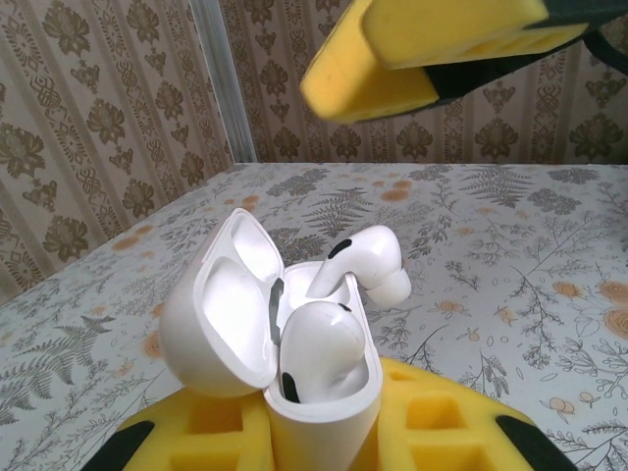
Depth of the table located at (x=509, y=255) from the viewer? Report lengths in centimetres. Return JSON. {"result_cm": 39.6}
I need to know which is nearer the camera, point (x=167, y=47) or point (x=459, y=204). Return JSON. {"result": "point (x=459, y=204)"}
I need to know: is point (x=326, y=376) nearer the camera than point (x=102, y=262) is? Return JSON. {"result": true}
